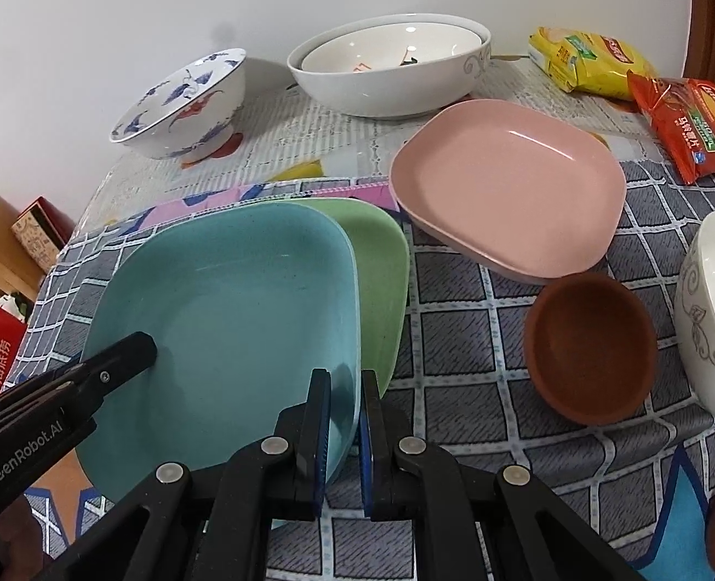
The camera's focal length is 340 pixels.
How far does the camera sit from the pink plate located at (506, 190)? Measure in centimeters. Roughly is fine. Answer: approx. 20 centimeters
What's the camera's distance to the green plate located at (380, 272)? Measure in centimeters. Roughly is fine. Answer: approx. 17 centimeters
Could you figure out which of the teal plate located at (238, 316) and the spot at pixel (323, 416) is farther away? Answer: the teal plate located at (238, 316)
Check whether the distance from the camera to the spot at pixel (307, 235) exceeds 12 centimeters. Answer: yes
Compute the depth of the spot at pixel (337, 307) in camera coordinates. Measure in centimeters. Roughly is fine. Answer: approx. 14 centimeters
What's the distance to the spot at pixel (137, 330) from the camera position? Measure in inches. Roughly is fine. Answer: approx. 6 inches
